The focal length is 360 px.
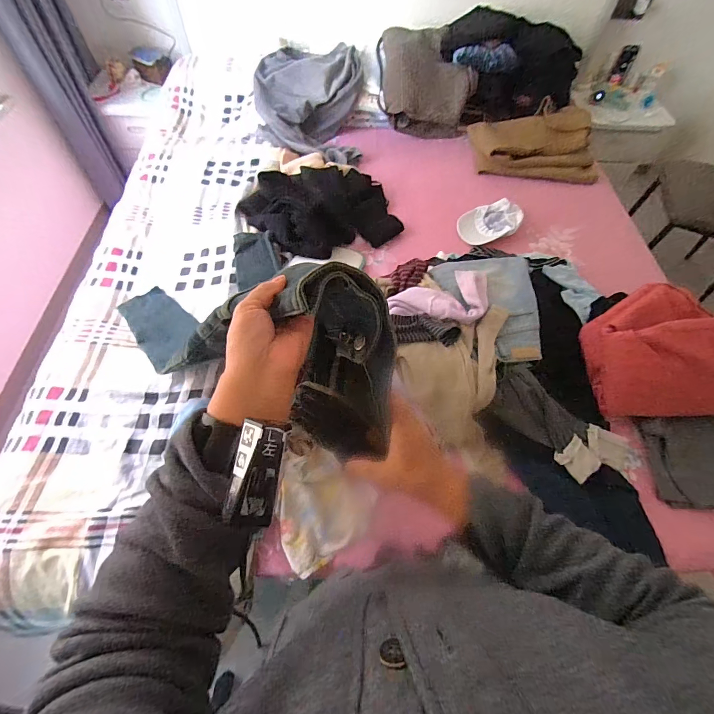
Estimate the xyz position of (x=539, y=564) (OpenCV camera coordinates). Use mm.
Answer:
(161, 183, 315)

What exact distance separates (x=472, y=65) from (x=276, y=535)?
1.718 meters

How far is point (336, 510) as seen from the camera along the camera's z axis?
29.70 inches

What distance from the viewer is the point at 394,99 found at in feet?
4.593

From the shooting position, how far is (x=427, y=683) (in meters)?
0.167

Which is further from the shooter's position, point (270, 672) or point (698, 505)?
point (698, 505)

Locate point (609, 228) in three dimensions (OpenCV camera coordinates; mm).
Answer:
(897, -457, 1272)

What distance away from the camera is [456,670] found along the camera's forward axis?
171 mm

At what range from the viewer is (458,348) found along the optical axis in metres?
0.803

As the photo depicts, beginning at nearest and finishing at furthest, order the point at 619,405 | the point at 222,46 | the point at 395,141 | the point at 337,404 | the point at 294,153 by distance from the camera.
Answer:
the point at 337,404, the point at 619,405, the point at 294,153, the point at 395,141, the point at 222,46

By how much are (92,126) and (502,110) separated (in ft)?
5.554

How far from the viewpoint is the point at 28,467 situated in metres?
0.727

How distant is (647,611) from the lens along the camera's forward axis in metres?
0.265

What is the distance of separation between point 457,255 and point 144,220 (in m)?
0.968

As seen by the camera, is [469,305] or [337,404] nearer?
[337,404]

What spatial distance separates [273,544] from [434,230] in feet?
3.506

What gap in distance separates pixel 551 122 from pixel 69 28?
6.213 feet

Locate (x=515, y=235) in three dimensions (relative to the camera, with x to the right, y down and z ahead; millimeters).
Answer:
(529, -405, 1197)

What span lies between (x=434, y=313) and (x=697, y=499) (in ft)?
2.341

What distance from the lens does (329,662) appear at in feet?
0.635

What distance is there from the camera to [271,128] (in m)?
1.327

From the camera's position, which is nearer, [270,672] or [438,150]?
[270,672]

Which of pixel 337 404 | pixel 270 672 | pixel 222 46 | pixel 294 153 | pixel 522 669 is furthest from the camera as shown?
pixel 222 46
